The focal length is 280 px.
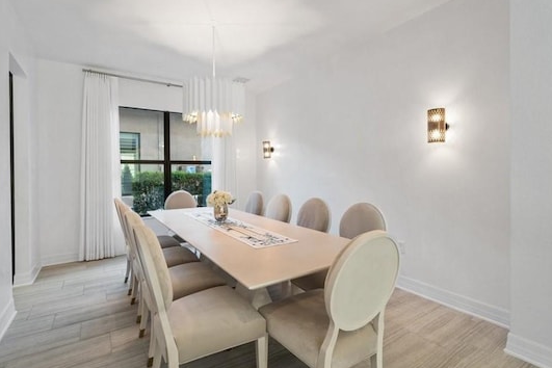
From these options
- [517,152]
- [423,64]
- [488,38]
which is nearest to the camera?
[517,152]

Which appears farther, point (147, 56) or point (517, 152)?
point (147, 56)

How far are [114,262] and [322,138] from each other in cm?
333

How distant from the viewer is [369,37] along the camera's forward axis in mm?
3192

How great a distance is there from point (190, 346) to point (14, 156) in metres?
3.08

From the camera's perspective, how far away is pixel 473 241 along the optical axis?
253 cm

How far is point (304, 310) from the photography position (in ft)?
5.27

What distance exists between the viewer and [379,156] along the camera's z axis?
3189 mm

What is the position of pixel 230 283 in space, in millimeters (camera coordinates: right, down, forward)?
(-421, 893, 2575)

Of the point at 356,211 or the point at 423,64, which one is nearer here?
the point at 356,211

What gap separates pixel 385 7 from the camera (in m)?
2.60

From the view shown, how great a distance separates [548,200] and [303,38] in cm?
260

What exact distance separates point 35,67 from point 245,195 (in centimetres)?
357

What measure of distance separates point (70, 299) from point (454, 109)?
4012 mm

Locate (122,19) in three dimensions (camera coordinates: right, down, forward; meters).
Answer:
(-1.49, -1.60, 2.64)

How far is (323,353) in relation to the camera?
1.29 meters

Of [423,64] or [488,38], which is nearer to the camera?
[488,38]

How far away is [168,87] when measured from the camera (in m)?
4.55

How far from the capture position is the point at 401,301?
2769mm

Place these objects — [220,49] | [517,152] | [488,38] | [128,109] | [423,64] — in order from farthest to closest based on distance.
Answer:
[128,109] > [220,49] > [423,64] > [488,38] > [517,152]

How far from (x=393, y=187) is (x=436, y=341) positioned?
1.45m

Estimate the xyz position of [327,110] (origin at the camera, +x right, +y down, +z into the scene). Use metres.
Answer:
(0.69, -1.00, 3.84)

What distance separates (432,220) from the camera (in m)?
2.79
